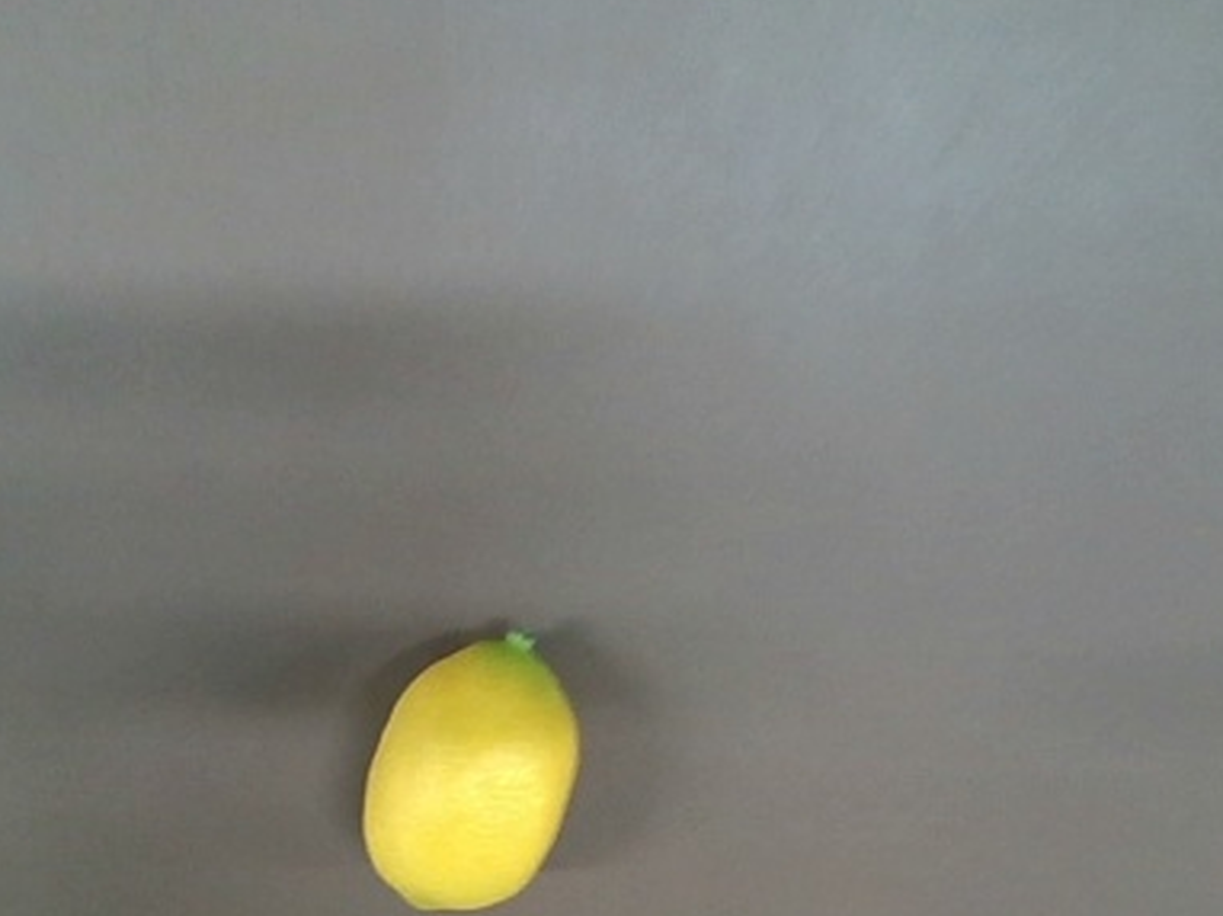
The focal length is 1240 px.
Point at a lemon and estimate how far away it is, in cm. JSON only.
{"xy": [478, 757], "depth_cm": 36.3}
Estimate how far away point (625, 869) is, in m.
0.429
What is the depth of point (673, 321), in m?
0.370
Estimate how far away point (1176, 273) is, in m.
0.362
